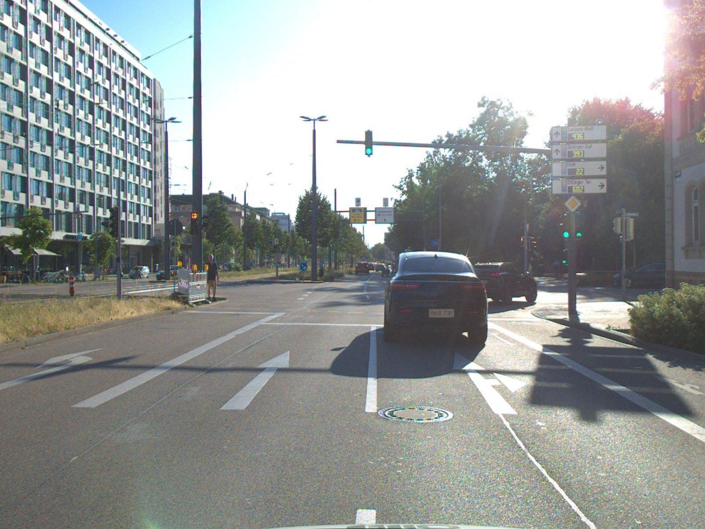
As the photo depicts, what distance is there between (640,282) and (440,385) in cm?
3471

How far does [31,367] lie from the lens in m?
10.2

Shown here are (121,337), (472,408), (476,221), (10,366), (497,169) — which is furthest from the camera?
(497,169)

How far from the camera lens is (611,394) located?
27.8ft

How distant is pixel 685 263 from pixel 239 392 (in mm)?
20536

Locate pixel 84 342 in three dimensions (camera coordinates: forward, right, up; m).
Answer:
(13.38, -5.00, -1.39)

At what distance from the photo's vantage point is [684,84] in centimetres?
1514

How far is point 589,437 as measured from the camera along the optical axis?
256 inches

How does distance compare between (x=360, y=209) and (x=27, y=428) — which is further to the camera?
(x=360, y=209)

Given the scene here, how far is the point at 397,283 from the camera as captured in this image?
1314 centimetres

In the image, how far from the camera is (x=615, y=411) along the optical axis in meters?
7.58

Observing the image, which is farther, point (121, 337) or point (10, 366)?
point (121, 337)

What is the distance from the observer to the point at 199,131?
86.6 ft

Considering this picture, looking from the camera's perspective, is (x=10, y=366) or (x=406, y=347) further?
(x=406, y=347)

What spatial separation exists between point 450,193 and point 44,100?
46.1m

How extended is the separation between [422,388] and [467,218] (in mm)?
58964

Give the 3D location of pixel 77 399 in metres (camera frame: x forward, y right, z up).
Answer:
(7.98, -3.06, -1.43)

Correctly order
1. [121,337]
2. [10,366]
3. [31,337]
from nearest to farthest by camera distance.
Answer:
[10,366]
[31,337]
[121,337]

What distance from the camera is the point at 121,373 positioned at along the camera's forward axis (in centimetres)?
987

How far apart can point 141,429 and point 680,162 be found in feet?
75.3

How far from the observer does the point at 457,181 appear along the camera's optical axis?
7307cm

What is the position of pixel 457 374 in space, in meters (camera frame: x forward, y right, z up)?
(9.82, 1.45, -1.46)

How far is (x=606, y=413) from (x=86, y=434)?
5.15m
